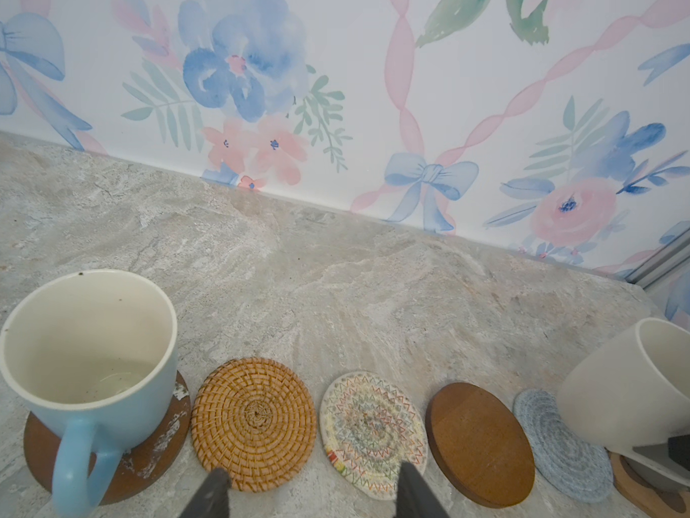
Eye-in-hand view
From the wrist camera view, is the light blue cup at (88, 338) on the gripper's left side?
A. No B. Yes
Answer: B
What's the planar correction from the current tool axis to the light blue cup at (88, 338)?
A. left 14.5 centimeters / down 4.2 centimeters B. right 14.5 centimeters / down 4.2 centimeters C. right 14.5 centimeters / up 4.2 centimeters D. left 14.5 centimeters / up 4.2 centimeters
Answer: A
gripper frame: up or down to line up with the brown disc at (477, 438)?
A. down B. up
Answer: A
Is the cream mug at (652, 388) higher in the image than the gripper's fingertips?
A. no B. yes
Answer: B
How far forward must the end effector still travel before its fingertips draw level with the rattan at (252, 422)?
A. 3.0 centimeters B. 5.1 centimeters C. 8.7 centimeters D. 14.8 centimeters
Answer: D
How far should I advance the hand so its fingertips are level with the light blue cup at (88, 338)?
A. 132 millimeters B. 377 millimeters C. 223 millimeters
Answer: A
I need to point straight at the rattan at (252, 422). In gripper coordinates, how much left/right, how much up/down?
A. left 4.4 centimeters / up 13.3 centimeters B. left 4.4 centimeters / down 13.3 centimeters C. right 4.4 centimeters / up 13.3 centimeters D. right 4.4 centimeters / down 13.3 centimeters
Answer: B
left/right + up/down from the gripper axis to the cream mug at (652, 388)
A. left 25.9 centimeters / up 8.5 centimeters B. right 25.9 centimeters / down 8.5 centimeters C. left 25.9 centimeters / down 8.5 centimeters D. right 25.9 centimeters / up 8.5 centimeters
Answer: B
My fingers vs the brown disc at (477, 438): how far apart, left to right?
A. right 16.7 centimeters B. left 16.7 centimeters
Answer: A
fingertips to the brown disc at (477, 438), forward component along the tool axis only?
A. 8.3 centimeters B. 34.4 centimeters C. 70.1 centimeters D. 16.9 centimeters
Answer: D
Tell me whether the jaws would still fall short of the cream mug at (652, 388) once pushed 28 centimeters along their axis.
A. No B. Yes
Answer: A
